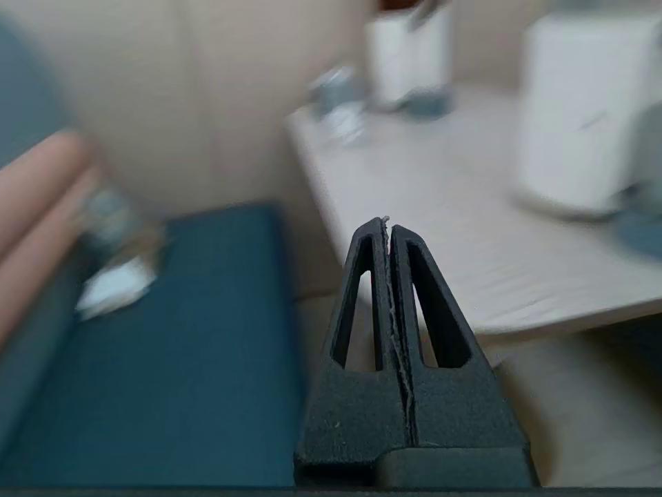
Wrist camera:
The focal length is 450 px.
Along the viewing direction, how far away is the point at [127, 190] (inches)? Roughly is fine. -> around 56 inches
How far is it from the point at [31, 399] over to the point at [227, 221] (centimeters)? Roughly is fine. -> around 71 centimeters
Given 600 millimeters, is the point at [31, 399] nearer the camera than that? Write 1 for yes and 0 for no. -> 0
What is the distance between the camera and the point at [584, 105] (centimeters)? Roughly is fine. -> around 54 centimeters
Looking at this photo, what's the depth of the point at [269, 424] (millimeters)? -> around 700 millimeters
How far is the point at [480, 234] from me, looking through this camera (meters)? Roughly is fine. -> around 0.60 meters
